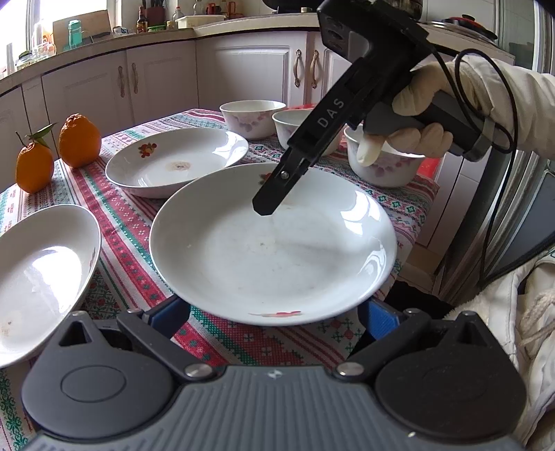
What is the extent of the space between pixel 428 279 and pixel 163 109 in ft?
4.530

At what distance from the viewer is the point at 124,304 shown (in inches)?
6.24

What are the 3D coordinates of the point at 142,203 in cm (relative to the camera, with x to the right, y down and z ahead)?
(-14.5, -3.3, 25.7)

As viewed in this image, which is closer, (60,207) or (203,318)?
(203,318)

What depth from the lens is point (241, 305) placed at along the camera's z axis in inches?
6.02

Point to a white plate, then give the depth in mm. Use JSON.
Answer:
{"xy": [274, 243], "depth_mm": 198}

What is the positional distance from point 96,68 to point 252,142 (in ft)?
2.924

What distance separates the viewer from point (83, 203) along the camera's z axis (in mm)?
256

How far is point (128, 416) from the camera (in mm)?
39

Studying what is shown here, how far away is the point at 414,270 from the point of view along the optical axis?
91.8 cm

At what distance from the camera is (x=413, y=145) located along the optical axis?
0.580 feet

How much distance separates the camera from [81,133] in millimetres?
310

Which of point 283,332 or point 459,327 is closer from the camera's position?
point 459,327

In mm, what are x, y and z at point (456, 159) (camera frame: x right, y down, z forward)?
(564, -230, 632)

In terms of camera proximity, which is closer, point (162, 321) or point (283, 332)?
point (162, 321)

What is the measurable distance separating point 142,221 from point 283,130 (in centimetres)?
21.1

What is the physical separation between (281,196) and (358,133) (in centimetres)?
21.1

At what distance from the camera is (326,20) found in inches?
5.74
